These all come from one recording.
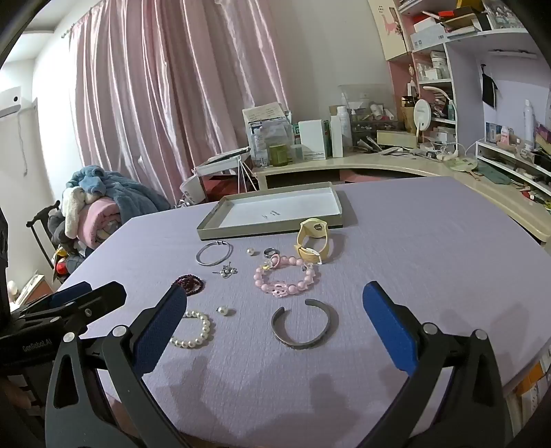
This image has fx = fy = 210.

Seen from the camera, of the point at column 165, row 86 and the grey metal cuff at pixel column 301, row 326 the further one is the point at column 165, row 86.
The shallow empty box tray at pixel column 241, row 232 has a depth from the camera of 41 centimeters.
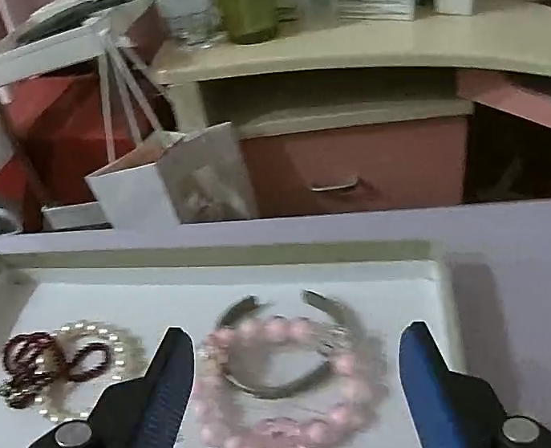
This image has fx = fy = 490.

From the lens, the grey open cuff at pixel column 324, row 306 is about 26 centimeters away.
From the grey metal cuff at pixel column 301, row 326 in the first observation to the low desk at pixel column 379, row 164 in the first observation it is 76 centimeters.
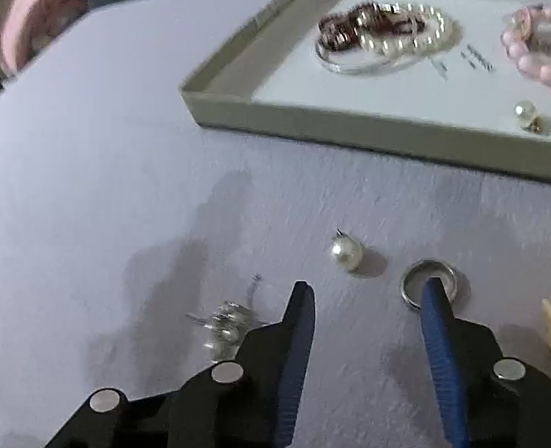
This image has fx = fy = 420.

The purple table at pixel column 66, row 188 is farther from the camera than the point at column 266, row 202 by 7 centimeters.
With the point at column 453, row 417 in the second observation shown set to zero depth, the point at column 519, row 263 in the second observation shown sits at 18 centimeters.
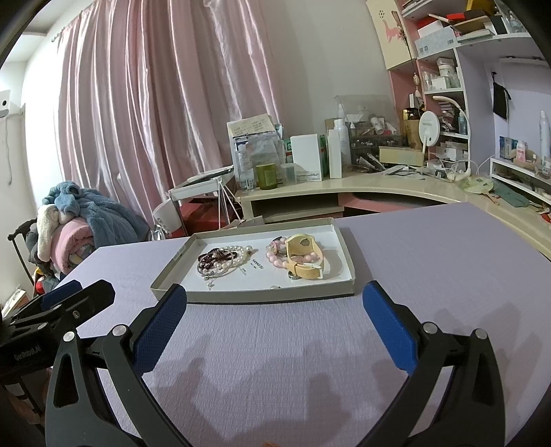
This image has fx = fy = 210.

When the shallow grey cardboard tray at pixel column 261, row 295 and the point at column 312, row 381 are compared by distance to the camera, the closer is the point at column 312, row 381.
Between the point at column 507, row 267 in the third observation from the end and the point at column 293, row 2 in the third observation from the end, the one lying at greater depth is the point at column 293, row 2 in the third observation from the end.
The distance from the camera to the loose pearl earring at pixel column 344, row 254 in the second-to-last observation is 16 centimeters.
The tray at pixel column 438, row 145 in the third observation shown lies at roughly 17 centimeters from the camera.
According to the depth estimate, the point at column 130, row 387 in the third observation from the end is 9 centimeters from the camera.
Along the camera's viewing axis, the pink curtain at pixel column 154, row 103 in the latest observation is 87 centimeters out.
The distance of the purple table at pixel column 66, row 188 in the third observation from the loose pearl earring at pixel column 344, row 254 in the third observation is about 21 centimeters.
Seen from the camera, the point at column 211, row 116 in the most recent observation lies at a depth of 99 centimeters.
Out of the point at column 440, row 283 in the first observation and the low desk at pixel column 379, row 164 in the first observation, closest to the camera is the point at column 440, row 283 in the first observation.
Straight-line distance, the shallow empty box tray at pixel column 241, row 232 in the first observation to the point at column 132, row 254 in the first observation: 30 centimeters.
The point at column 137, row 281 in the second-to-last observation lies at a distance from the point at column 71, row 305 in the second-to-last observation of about 5 centimeters.
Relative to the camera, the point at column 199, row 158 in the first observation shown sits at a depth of 120 centimeters.
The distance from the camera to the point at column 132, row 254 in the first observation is 44 centimeters.
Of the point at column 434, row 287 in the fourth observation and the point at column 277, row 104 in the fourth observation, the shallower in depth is the point at column 434, row 287 in the fourth observation.
